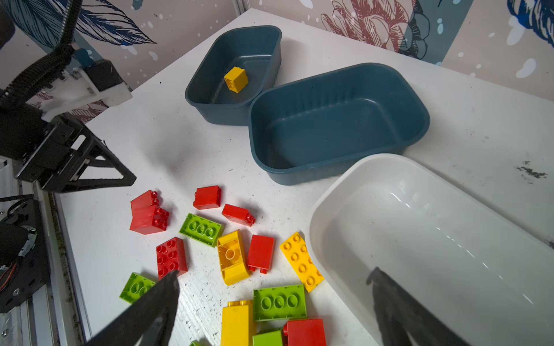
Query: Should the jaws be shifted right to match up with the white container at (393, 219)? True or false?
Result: true
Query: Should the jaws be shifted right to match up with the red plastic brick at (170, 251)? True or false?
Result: false
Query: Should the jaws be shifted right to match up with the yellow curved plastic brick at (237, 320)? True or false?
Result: false
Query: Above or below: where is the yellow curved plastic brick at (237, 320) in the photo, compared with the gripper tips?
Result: below
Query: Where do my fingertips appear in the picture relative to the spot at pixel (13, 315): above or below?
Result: above
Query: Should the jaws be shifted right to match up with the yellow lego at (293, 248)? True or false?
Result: true
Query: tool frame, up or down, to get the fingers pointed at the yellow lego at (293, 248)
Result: down
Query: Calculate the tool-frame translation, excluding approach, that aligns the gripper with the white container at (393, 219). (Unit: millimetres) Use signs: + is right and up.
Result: [160, -86]
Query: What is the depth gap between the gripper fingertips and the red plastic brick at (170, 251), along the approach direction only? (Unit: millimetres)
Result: 140
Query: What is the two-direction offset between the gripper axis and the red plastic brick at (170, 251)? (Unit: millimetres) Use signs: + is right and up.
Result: [-150, -137]
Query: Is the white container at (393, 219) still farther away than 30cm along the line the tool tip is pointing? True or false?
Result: false
